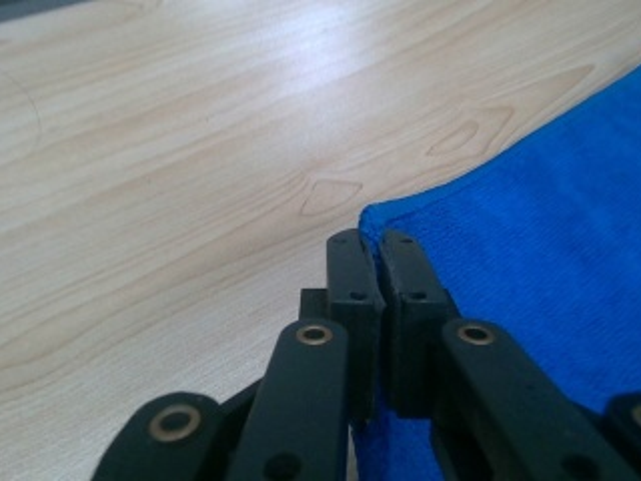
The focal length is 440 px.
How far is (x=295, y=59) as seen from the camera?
0.23m

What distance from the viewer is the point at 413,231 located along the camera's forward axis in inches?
7.10

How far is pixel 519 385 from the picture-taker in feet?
0.20

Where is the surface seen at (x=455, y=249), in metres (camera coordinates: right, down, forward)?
(0.056, 0.004, 0.178)

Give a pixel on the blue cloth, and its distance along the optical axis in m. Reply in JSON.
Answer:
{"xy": [599, 261], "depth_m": 0.179}

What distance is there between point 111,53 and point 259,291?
15.8 cm

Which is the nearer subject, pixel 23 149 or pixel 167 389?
pixel 167 389

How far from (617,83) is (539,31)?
0.187 feet

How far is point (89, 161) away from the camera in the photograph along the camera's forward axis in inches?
7.37

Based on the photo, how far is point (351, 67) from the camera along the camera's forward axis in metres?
0.23

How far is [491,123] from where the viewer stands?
0.22m

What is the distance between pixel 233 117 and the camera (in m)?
0.21

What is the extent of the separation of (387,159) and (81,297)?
0.450 feet

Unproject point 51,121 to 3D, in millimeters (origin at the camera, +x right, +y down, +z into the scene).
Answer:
(-122, -54, 197)

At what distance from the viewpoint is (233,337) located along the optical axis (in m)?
0.15

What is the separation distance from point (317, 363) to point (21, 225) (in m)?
0.16

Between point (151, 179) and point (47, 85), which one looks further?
point (47, 85)

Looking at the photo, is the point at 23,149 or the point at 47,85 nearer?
the point at 23,149
